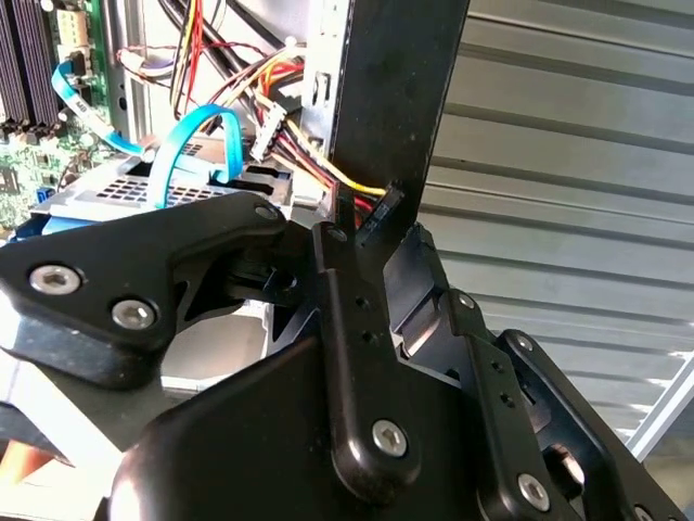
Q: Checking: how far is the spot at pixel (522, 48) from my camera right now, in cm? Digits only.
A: 29.3
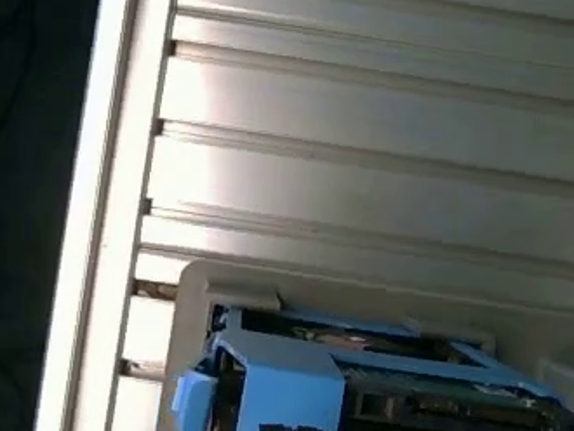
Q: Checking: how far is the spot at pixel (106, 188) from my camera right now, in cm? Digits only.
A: 33.7
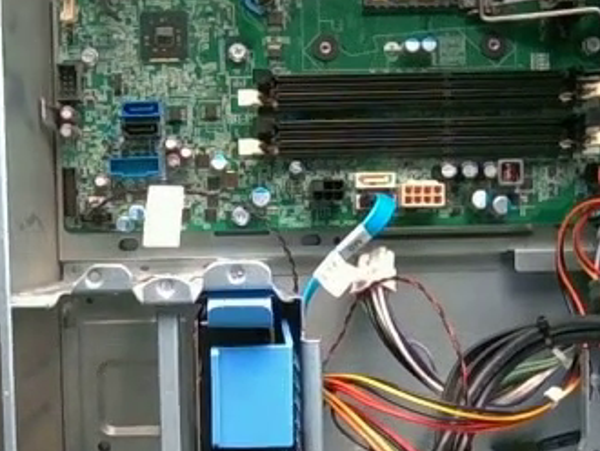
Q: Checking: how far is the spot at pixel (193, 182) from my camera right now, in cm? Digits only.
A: 31.8
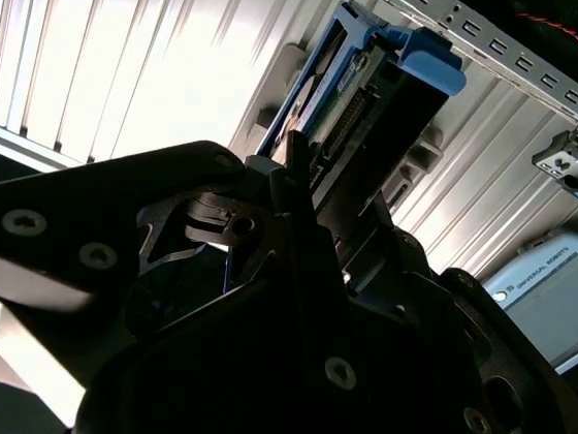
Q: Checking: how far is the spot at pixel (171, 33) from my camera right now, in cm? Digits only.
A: 41.3
